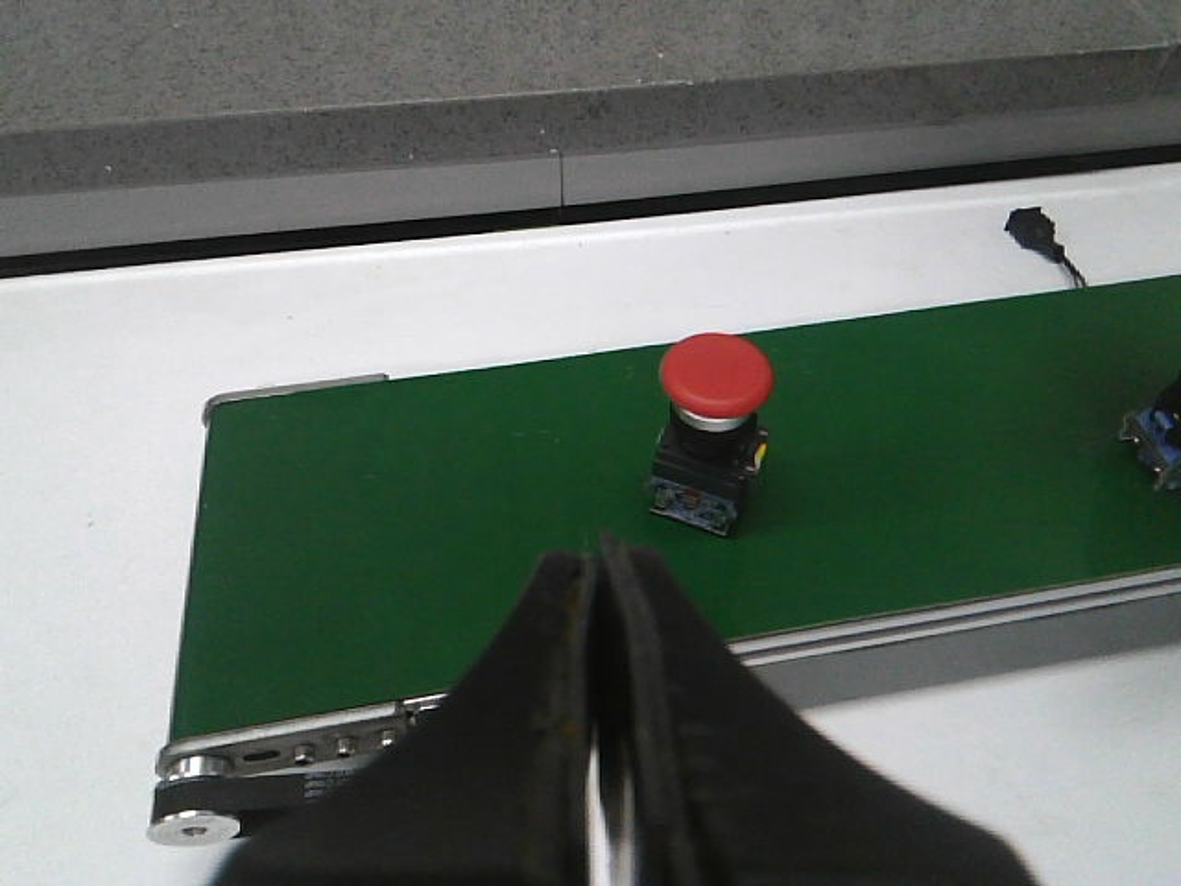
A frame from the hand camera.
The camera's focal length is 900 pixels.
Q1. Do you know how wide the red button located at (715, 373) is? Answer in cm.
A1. Best guess: 3.6 cm.

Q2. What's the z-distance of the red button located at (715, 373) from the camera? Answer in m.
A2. Looks like 0.296 m.

